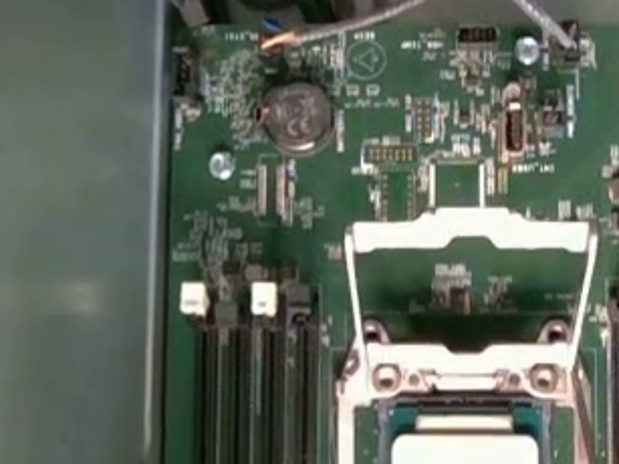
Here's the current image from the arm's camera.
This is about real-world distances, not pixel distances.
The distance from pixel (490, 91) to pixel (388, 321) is 7.8 cm.
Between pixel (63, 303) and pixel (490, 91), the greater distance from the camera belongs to pixel (490, 91).
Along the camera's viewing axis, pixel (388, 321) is 24.4 cm out.
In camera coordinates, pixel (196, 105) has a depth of 25.5 cm.
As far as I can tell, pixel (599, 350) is 23.3 cm from the camera.
